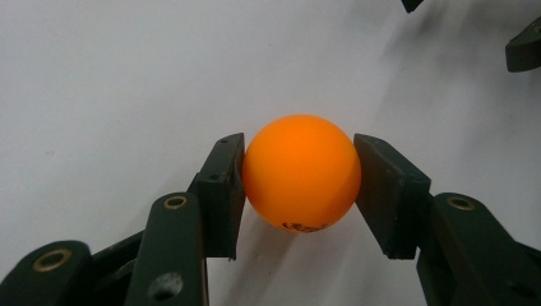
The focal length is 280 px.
### Which sits in front relative to the camera, the point at (311, 185) or the point at (512, 84)?
point at (311, 185)

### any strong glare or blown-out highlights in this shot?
No, the lighting is soft and fairly dim, with no harsh glare.

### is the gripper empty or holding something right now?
It's holding an orange ball between its two jaws.

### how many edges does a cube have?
A cube has 12 edges.

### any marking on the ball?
Yes, there's some dark printing near its lower edge.

